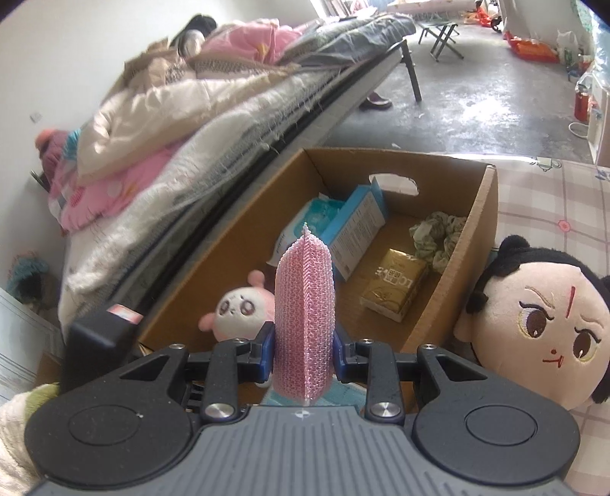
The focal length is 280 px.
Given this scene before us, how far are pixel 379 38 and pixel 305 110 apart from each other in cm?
50.4

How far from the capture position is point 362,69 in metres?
0.883

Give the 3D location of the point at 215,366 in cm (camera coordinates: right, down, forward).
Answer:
(-2.6, 3.1, 7.7)

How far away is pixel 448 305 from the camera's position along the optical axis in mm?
186

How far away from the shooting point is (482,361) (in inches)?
6.97

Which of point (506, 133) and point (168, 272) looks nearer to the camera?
point (168, 272)

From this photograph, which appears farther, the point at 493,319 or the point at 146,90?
the point at 146,90

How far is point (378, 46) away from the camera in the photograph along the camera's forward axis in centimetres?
78.3

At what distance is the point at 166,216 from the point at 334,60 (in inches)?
25.72

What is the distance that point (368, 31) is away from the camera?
0.778 m

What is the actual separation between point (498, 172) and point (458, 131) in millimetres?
885

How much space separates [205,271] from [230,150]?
0.363 m

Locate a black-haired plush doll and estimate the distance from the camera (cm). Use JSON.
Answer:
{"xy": [534, 324], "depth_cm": 14.4}

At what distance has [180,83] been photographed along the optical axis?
608 millimetres

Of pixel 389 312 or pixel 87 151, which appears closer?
pixel 389 312

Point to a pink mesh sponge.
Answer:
[305,312]

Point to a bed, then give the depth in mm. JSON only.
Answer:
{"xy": [190, 133], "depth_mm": 617}

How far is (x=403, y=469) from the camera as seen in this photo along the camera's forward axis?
0.128ft

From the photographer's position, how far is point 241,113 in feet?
1.937

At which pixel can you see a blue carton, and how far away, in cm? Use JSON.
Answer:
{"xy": [356, 228], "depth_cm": 34.8}

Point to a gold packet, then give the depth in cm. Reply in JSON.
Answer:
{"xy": [394, 287], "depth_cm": 29.7}

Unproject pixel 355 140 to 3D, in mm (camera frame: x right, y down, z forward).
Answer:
(242, -571, 1265)

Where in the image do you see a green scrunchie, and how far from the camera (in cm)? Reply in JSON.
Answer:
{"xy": [438, 235], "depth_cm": 29.8}
